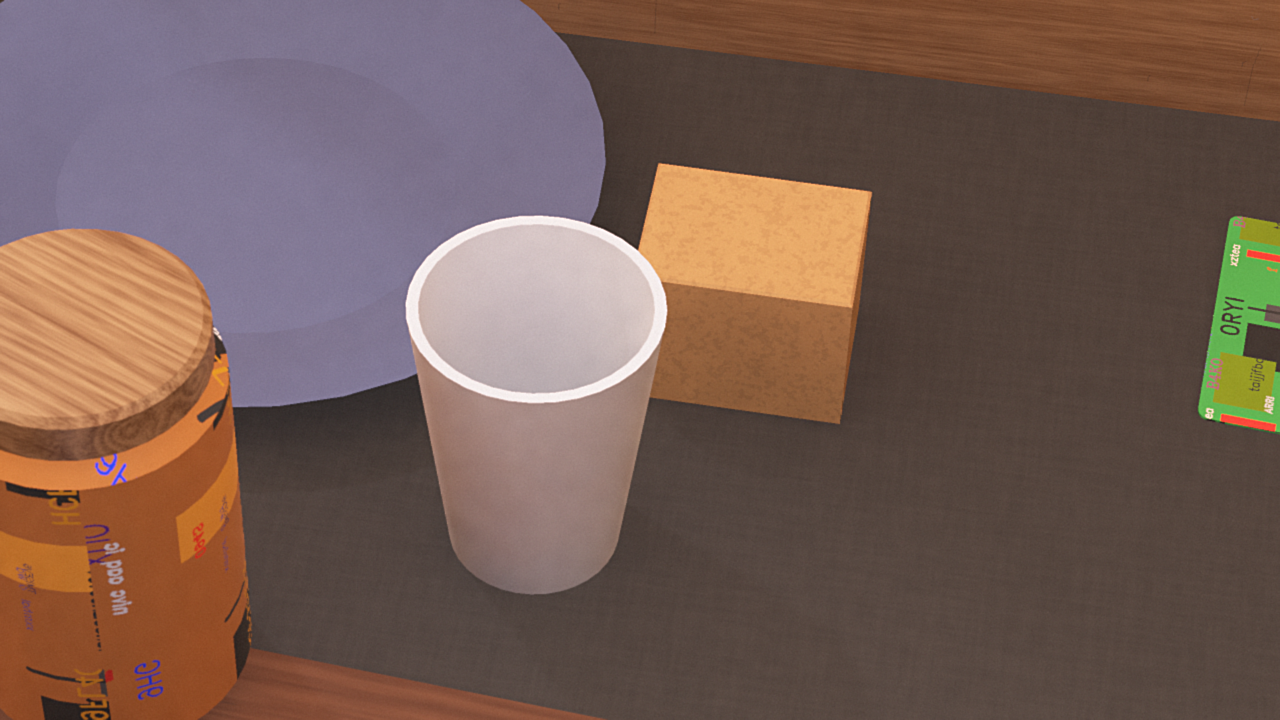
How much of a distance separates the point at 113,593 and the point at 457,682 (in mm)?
111

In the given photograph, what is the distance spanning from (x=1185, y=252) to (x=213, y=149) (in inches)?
11.64

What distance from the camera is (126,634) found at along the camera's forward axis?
0.813 meters

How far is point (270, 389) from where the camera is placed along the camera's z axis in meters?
0.917

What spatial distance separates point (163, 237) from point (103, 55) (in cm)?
7.9

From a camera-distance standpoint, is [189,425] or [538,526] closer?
[189,425]

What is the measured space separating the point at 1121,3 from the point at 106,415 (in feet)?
1.448

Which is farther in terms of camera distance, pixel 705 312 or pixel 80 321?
pixel 705 312

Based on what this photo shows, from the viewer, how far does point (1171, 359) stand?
96.2 centimetres

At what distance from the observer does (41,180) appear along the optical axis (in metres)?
0.991

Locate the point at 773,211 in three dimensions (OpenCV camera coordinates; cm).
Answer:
(3.8, -4.2, 92.9)

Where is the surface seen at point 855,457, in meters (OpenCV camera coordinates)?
(0.061, 0.028, 0.932)

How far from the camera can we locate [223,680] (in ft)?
2.795

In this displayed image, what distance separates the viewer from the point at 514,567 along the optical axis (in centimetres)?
88.4

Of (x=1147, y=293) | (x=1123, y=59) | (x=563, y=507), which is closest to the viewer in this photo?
(x=563, y=507)

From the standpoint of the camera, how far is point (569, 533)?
0.874 meters

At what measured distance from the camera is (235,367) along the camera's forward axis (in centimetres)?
93.1
